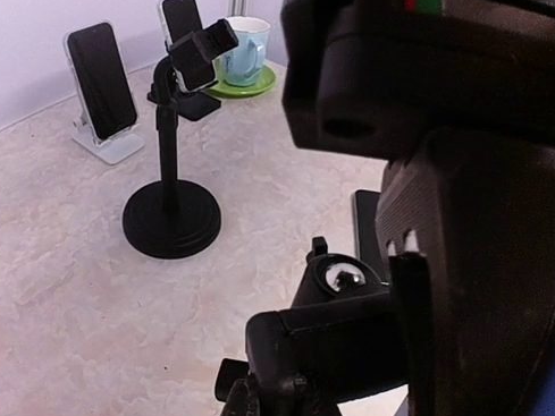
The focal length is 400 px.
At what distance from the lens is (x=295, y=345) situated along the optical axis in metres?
0.09

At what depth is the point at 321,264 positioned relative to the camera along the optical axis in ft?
0.41

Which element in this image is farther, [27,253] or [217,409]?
[27,253]

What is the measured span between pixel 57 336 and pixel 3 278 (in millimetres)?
99

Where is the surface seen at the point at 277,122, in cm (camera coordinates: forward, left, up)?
(62.5, 0.0, 13.4)

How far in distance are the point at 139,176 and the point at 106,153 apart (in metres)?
0.07

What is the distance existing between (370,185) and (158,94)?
0.32 metres

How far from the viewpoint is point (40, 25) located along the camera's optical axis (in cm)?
51.7

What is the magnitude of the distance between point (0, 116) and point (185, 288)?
0.46 m

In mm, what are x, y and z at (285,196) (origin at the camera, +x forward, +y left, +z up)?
(504, -10, 14)

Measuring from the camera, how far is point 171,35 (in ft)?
1.74

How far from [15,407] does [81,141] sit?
37.6cm

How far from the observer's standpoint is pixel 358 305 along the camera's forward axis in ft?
0.31

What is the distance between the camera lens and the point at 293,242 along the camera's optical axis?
0.45 meters

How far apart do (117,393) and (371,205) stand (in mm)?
363

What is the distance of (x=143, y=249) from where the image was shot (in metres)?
0.41

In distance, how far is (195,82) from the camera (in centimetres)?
57.9

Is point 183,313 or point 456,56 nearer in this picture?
point 456,56

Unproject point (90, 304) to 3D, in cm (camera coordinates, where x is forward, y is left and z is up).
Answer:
(35.3, 18.1, -9.4)

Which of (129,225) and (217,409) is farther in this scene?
(129,225)

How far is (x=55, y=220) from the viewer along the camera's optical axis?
0.42 metres

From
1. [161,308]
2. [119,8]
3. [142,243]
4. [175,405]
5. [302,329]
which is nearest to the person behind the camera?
[302,329]

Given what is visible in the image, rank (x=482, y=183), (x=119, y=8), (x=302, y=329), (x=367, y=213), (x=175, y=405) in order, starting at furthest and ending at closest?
1. (x=119, y=8)
2. (x=367, y=213)
3. (x=175, y=405)
4. (x=302, y=329)
5. (x=482, y=183)
